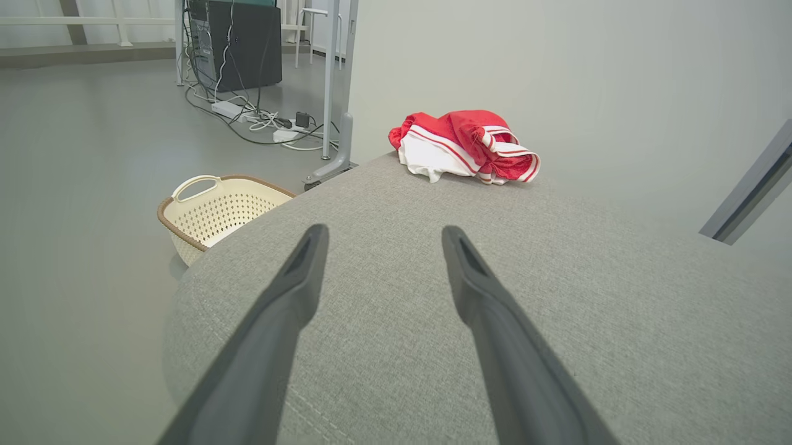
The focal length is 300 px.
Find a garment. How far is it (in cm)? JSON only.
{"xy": [463, 144], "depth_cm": 41.1}
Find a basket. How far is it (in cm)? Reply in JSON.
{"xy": [202, 218], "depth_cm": 72.1}
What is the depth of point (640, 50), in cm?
58.8
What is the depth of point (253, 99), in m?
1.851
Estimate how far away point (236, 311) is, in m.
0.224
